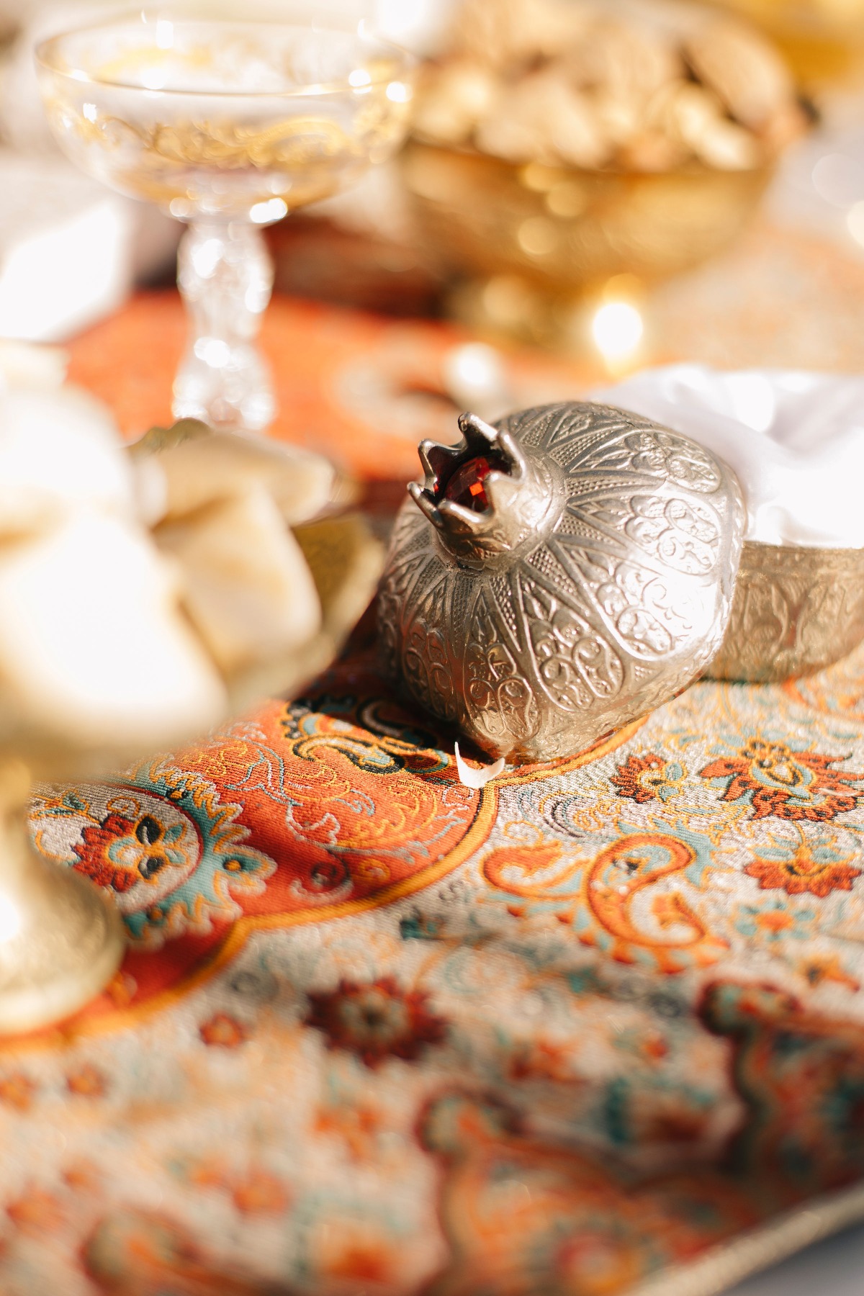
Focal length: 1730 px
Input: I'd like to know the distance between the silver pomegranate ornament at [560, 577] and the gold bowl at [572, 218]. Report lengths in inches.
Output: 9.0 inches
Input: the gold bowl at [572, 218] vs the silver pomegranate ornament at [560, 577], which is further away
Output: the gold bowl
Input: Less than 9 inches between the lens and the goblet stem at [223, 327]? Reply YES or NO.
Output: NO
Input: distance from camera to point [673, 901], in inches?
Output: 14.0 inches
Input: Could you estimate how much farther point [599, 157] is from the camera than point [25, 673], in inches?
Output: 10.3 inches
